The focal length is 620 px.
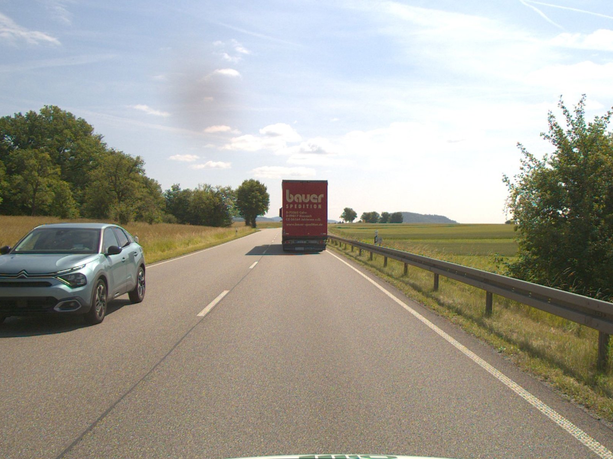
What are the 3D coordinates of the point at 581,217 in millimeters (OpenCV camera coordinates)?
(6417, -262, 14336)

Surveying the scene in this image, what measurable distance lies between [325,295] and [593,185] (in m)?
7.13

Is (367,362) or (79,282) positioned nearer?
(367,362)

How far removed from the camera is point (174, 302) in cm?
1252

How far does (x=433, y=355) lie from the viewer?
7.42 meters

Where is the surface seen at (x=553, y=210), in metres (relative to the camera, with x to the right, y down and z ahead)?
(7.04, -0.52, 17.58)

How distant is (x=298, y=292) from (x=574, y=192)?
23.3 ft

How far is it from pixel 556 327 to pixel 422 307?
245cm

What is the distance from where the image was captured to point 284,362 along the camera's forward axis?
7069 mm

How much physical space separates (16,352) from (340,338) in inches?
162

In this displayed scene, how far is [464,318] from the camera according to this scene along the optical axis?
1020cm

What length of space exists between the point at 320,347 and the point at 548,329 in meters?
4.08

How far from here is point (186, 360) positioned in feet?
23.5

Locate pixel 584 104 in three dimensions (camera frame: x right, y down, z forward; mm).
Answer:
(6485, -2773, 14340)

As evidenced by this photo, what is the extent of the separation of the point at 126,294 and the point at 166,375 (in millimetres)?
5078

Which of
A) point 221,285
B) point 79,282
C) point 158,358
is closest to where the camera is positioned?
point 158,358

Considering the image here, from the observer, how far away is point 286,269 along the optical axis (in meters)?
21.6

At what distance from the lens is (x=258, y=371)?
261 inches

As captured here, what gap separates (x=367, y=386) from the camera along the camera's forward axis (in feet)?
19.7

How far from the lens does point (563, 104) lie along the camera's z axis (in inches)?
611

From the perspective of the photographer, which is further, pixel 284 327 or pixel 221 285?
pixel 221 285

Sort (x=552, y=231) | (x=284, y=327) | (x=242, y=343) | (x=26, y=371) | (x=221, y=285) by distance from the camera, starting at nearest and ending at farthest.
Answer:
1. (x=26, y=371)
2. (x=242, y=343)
3. (x=284, y=327)
4. (x=552, y=231)
5. (x=221, y=285)

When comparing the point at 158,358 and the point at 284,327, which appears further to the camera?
the point at 284,327
